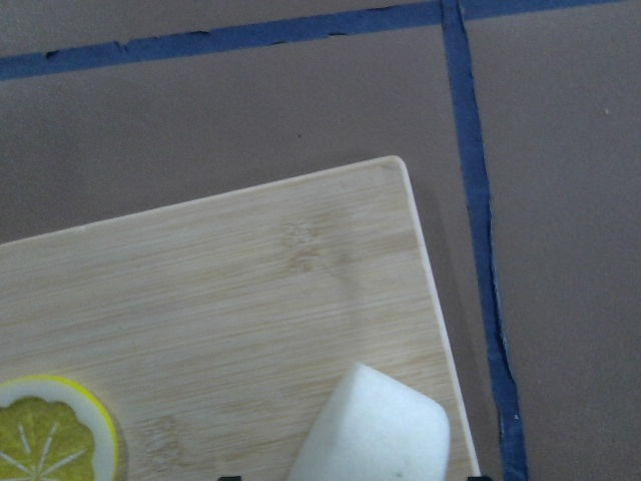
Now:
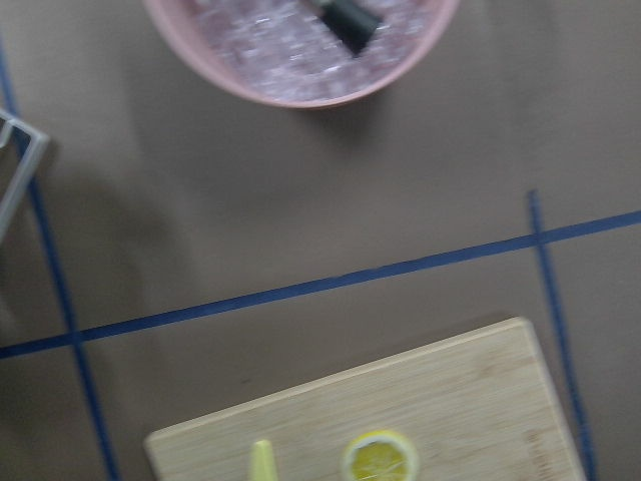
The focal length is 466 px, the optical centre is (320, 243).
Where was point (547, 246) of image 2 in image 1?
[462, 26]
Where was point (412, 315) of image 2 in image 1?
[174, 138]
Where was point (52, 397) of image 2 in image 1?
out of view
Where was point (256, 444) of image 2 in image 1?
out of view
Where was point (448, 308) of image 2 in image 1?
[250, 131]
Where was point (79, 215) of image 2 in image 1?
out of view
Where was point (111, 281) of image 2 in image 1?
out of view
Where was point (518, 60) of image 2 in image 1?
out of view
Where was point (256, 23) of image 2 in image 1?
out of view
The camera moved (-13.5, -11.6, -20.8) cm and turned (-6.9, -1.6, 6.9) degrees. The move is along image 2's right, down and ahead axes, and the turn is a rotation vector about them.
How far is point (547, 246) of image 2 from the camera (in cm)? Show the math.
Same point in image 1: (462, 26)
Lens distortion: small
Corrected for the turn = (462, 26) rotated by (6.9, 1.6, -6.9) degrees = (454, -67)
Shift in y = -67 - 246 = -313 px
Pixels from centre = -67 - 243 = -310 px
Depth = (focal length · move down - pixels from centre · move ahead) / shift = (466 · (-11.6) - (-310) · (-20.8)) / (-313) = (-5405.6 - 6448) / (-313) = -11853.6 / (-313) = 37.9 cm
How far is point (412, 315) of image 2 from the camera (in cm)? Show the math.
Same point in image 1: (174, 138)
Lens distortion: small
Corrected for the turn = (174, 138) rotated by (6.9, 1.6, -6.9) degrees = (168, 97)
Shift in x = 168 - 412 = -244 px
Pixels from centre = 168 - 320 = -152 px
Depth = (focal length · move right - pixels from centre · move ahead) / shift = (466 · (-13.5) - (-152) · (-20.8)) / (-244) = (-6291 - 3161.6) / (-244) = -9452.6 / (-244) = 38.7 cm
